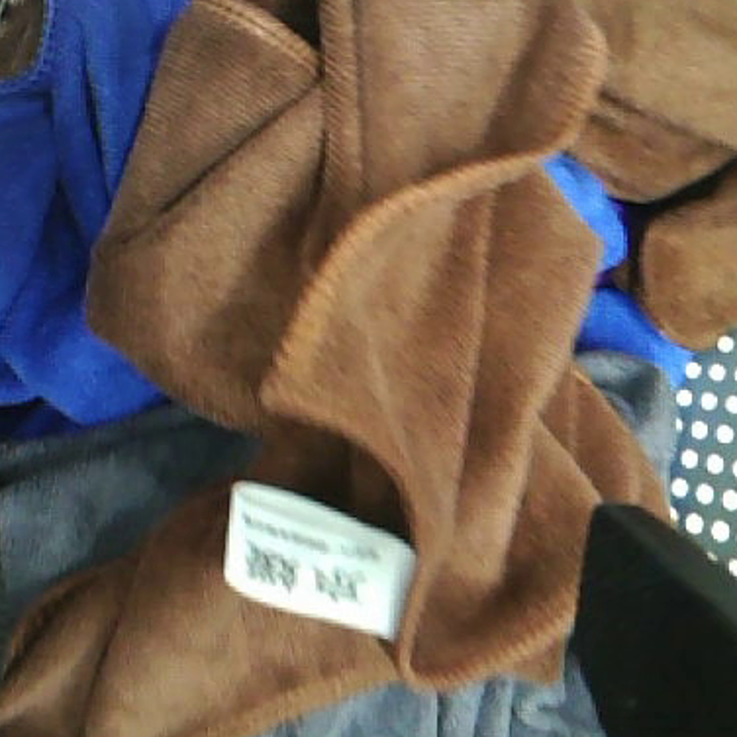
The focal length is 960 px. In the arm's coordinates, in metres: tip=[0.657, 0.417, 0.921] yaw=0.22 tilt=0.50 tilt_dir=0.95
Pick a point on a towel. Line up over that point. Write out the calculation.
Towel: pixel (432, 289)
Where the gripper would land: (103, 444)
Offset right in the image ~ 0.059 m
Offset up in the image ~ 0.037 m
Image right, in the arm's axes = (cos(yaw), sin(yaw)) = (cos(0.22), sin(0.22)) = (0.976, 0.218)
Image up, in the arm's axes = (-sin(yaw), cos(yaw)) = (-0.218, 0.976)
Move = offset right * image right + offset up * image up = 0.059 * (0.976, 0.218) + 0.037 * (-0.218, 0.976) = (0.050, 0.049) m
Goal = tip + move = (0.657, 0.417) + (0.050, 0.049) = (0.707, 0.466) m
Length of the move = sqrt(0.050**2 + 0.049**2) = 0.070 m
Lined up to begin with (within 0.02 m)? 0.070 >= 0.02, so no
